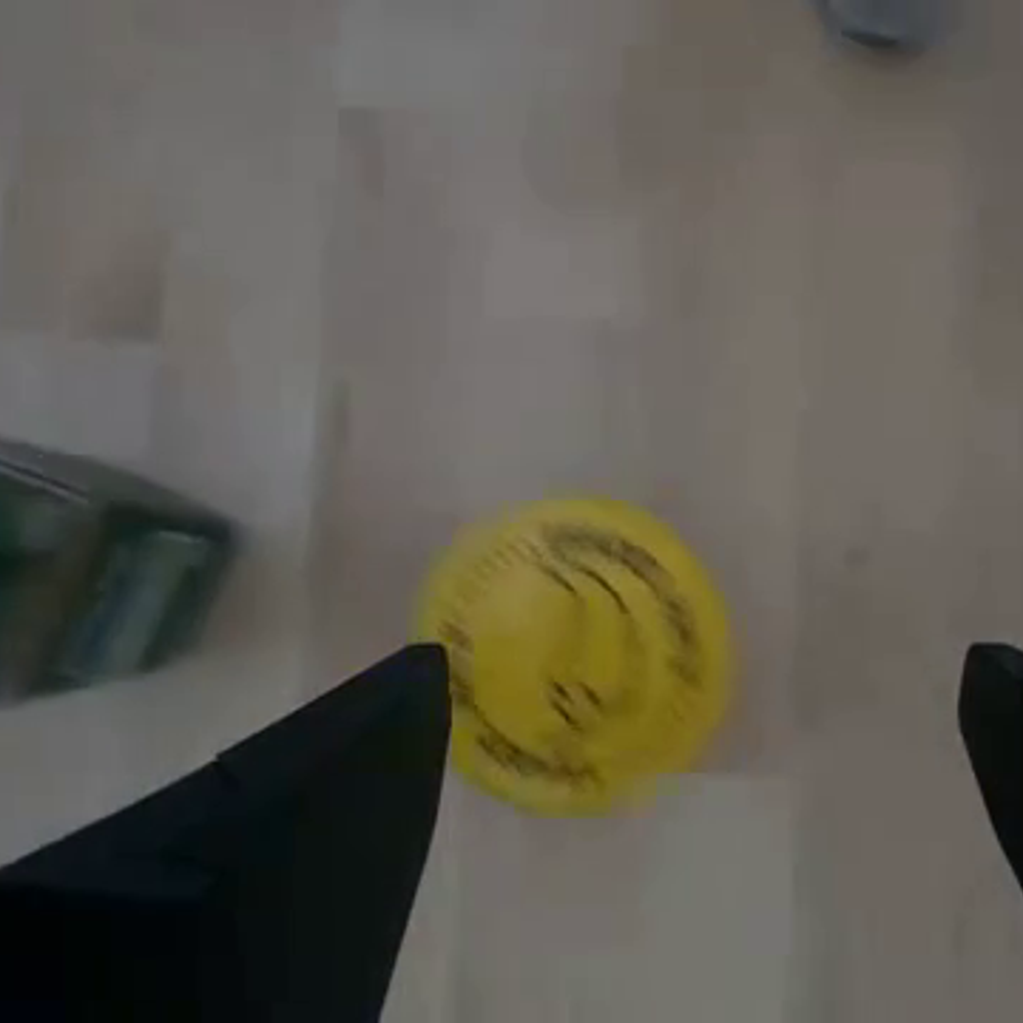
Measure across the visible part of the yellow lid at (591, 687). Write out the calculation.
Physical size ≈ 4.8 cm
Opposite edges: (535, 501), (627, 805)
Size in pixels = √((627 - 535)² + (805 - 501)²) = 318 px
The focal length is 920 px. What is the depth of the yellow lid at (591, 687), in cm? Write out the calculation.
Distance from the camera = focal length × physical size / size in pixels = 920 × 4.8 / 318 = 13.9 cm
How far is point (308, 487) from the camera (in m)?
0.243
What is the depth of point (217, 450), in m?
0.242
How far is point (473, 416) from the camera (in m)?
0.245
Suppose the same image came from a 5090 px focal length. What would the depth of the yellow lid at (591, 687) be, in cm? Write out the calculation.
Distance from the camera = focal length × physical size / size in pixels = 5090 × 4.8 / 318 = 76.8 cm
